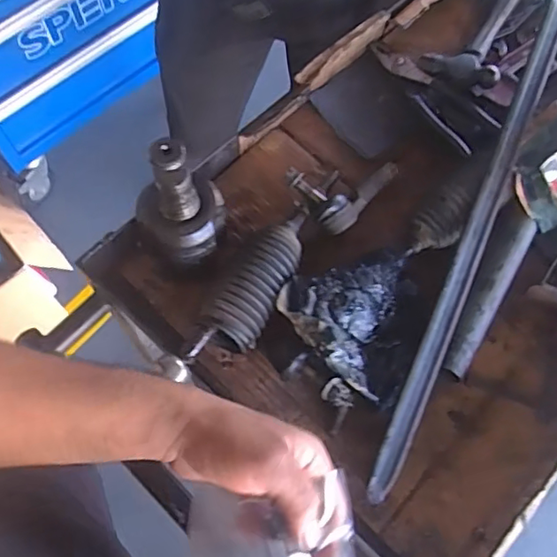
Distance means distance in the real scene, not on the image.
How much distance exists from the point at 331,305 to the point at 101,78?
1129mm

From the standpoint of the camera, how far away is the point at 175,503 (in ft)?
1.604

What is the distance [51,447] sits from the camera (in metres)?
0.341

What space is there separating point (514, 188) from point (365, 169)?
16.2 centimetres

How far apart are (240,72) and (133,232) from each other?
459 millimetres

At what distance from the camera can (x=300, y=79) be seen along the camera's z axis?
652 millimetres

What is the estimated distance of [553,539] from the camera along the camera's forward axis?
1216 millimetres

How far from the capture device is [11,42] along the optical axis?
1.141m

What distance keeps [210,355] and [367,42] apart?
441mm

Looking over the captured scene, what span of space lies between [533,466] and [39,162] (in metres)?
1.325

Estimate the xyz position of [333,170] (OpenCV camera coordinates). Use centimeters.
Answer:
(6.4, -12.6, 64.9)

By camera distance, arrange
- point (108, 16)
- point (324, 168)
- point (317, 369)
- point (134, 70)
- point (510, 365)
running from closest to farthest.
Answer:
1. point (317, 369)
2. point (510, 365)
3. point (324, 168)
4. point (108, 16)
5. point (134, 70)

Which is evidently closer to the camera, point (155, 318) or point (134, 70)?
point (155, 318)

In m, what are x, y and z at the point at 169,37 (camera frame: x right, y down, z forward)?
(-0.168, -0.372, 0.864)

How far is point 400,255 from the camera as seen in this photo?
1.899 feet

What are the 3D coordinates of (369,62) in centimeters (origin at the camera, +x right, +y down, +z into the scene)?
(11.4, -27.2, 70.6)

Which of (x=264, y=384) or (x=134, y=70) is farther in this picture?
(x=134, y=70)

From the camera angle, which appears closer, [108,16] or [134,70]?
[108,16]

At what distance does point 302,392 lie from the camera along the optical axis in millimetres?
551

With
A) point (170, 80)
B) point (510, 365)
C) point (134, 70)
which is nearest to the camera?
point (510, 365)

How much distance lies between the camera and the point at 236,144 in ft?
2.059

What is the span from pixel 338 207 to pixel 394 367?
174mm

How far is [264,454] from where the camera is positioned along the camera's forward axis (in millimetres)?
323
